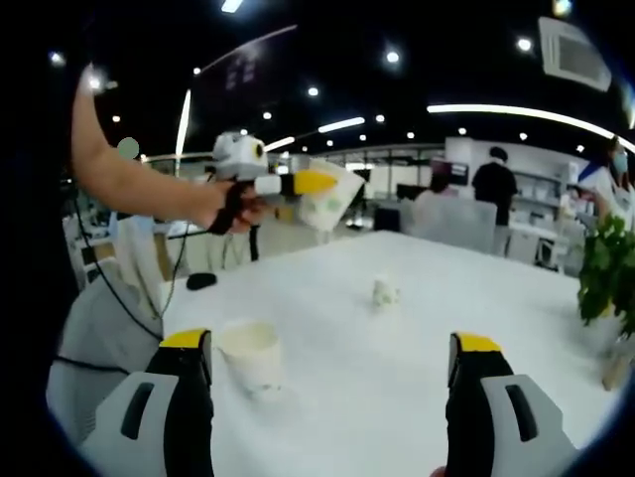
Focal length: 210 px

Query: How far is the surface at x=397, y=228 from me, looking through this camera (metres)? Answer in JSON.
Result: {"value_m": 4.296}
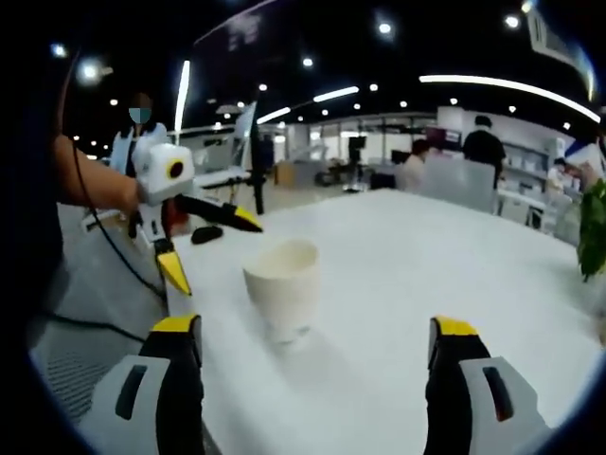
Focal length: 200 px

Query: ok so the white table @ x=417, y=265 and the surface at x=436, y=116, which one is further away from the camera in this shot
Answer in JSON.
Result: {"value": "surface at x=436, y=116"}
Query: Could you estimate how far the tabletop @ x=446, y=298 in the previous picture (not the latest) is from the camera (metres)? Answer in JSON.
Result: {"value_m": 0.478}
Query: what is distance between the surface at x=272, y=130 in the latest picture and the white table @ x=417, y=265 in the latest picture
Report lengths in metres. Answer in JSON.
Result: {"value_m": 6.116}
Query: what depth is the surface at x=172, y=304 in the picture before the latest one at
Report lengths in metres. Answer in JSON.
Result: {"value_m": 0.404}
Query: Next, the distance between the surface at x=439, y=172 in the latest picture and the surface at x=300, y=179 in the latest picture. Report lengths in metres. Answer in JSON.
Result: {"value_m": 4.801}
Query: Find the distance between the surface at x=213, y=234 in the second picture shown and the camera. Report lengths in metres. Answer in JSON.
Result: {"value_m": 0.507}
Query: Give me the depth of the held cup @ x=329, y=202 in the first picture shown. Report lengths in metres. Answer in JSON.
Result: {"value_m": 0.259}
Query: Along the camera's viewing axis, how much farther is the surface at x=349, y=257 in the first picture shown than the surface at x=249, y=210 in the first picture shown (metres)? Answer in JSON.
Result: {"value_m": 0.505}
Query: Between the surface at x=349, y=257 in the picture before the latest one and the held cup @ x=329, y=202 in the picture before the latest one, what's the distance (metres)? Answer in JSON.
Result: {"value_m": 0.563}
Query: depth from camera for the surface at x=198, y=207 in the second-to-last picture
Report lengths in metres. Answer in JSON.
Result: {"value_m": 0.265}
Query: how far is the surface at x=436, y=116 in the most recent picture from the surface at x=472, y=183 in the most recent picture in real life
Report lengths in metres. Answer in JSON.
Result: {"value_m": 5.012}
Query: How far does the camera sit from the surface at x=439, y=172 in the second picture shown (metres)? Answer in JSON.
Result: {"value_m": 0.938}
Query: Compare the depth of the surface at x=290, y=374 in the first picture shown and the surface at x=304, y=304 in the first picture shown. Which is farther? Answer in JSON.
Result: {"value": "surface at x=304, y=304 in the first picture shown"}
